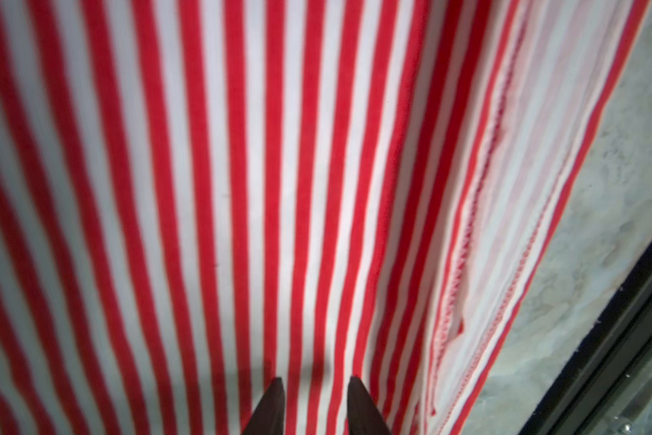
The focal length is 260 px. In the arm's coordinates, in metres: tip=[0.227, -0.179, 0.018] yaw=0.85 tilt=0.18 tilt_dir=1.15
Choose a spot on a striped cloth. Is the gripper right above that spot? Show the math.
Striped cloth: pixel (252, 190)
Going straight down, the gripper lands at: (308, 359)
Offset right in the picture ~ -0.016 m
Offset up in the picture ~ 0.065 m
Picture right, in the arm's axes = (cos(yaw), sin(yaw)) = (cos(0.85), sin(0.85)) = (0.660, 0.751)
Picture up, in the arm's axes = (-sin(yaw), cos(yaw)) = (-0.751, 0.660)
Move = offset right * picture right + offset up * picture up = -0.016 * (0.660, 0.751) + 0.065 * (-0.751, 0.660) = (-0.059, 0.031) m
Target = tip + move = (0.227, -0.179) + (-0.059, 0.031) = (0.168, -0.148) m
Distance to move = sqrt((-0.059)**2 + 0.031**2) = 0.067 m
Lined up (within 0.02 m)? 0.067 >= 0.02, so no
